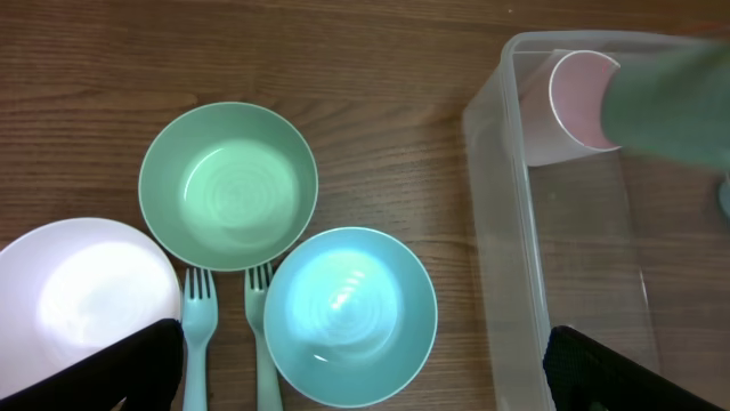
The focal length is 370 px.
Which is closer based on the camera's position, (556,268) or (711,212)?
(556,268)

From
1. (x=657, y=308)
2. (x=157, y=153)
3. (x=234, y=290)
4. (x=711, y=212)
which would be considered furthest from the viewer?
(x=711, y=212)

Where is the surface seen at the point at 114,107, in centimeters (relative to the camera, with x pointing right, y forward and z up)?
(-20.4, 29.7, 8.0)

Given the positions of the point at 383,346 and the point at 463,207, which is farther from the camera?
the point at 463,207

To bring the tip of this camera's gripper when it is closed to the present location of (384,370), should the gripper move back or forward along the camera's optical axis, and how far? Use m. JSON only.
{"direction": "forward", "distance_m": 0.177}

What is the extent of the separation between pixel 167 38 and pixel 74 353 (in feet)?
0.84

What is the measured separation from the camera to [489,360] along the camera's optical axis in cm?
30.9

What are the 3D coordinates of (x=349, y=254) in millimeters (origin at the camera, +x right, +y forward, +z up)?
(-13, 298, -38)

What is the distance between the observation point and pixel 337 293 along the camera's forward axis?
0.973ft

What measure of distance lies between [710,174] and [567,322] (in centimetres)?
23.1

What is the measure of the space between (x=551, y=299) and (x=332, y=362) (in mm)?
199

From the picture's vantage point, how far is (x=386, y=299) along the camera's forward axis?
0.986ft

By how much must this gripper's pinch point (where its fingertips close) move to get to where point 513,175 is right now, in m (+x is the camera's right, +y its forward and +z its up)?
(0.099, 0.149, 0.055)

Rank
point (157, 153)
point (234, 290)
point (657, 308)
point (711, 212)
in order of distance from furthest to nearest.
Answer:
1. point (711, 212)
2. point (657, 308)
3. point (234, 290)
4. point (157, 153)

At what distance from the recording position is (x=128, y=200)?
0.940ft

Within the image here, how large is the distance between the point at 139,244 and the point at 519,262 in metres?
0.26

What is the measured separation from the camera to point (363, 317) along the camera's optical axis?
0.972ft

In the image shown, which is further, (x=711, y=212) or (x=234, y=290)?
(x=711, y=212)

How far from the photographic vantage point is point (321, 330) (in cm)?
29.0

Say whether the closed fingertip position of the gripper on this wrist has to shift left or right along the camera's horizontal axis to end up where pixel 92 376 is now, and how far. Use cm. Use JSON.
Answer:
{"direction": "left", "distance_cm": 4.8}

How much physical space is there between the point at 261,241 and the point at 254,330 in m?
0.07

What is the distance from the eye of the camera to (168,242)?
0.814ft

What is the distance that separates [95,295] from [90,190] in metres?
0.08

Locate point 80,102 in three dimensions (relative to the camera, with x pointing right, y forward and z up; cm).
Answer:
(-22.9, 29.4, 8.4)

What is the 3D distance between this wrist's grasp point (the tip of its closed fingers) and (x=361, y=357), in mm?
212

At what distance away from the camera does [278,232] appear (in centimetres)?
29.5

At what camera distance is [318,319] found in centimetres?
29.1
